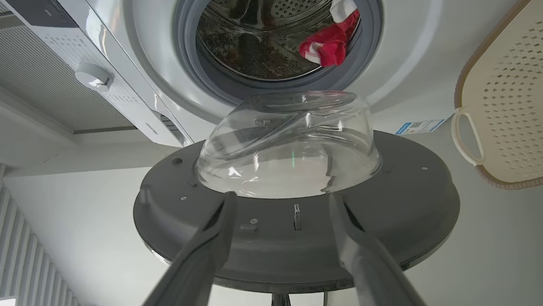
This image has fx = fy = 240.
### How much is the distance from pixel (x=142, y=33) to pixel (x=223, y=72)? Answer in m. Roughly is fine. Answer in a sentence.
It comes to 0.18 m.

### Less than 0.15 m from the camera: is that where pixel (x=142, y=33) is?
no

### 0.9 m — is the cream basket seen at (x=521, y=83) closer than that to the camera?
yes

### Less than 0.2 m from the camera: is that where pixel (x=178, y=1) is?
no

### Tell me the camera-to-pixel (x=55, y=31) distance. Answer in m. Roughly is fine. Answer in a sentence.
I'd say 0.33 m.

